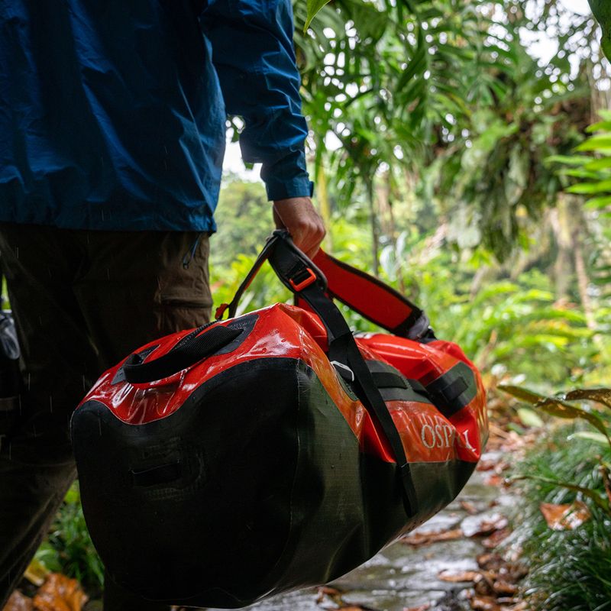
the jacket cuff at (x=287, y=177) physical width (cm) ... 11
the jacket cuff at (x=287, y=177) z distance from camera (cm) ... 245
